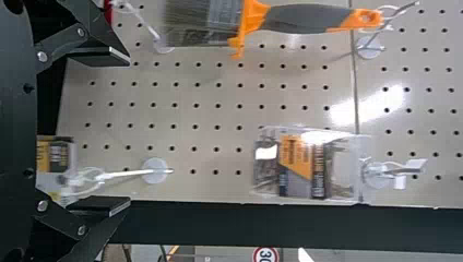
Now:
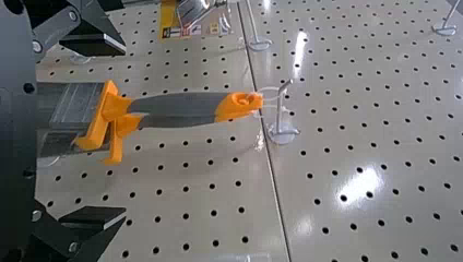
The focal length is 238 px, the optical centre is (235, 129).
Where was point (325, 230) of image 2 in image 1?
[389, 132]
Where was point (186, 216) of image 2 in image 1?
[282, 107]
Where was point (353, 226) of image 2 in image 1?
[410, 131]
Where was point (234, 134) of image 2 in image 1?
[326, 44]
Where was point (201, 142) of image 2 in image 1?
[296, 48]
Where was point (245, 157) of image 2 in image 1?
[333, 66]
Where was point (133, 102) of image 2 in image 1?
[271, 9]
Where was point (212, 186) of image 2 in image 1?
[304, 86]
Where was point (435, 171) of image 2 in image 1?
out of view
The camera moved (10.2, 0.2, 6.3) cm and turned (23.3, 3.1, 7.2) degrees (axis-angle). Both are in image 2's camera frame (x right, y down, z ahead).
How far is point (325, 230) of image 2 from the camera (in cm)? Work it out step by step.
Same point in image 1: (389, 132)
Lens distortion: small
Without the rotation = (389, 132) rotated by (-23.3, -3.1, -7.2) degrees = (387, 212)
Parallax in x = 387 − 325 = 62 px
Pixels from centre = 387 − 235 = 152 px
Depth = (focal length × move right − pixels from centre × move ahead) ÷ parallax = (238 × 10.2 − 152 × 6.3) ÷ 62 = (2427.6 − 957.6) ÷ 62 = 1470 ÷ 62 = 23.7 cm
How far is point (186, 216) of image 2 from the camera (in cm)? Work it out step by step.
Same point in image 1: (282, 107)
Lens distortion: small
Without the rotation = (282, 107) rotated by (-23.3, -3.1, -7.2) degrees = (273, 201)
Parallax in x = 273 − 186 = 87 px
Pixels from centre = 273 − 235 = 38 px
Depth = (focal length × move right − pixels from centre × move ahead) ÷ parallax = (238 × 10.2 − 38 × 6.3) ÷ 87 = (2427.6 − 239.4) ÷ 87 = 2188.2 ÷ 87 = 25.2 cm
